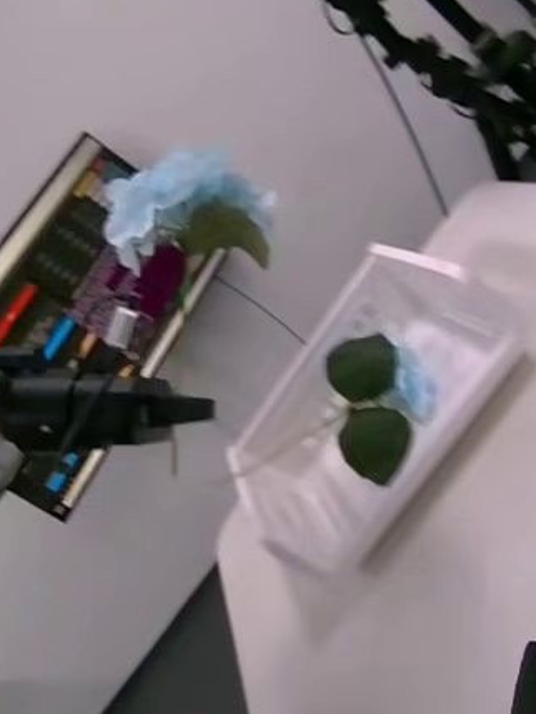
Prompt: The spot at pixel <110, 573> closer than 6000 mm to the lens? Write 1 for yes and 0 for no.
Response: 1

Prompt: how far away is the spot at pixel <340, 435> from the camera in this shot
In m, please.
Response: around 0.804 m

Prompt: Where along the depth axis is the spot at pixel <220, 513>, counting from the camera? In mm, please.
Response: around 2698 mm

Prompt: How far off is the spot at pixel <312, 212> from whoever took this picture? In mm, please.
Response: around 2451 mm

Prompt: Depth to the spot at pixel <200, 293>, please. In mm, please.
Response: around 2234 mm

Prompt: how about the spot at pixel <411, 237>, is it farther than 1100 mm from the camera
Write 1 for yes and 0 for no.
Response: 1

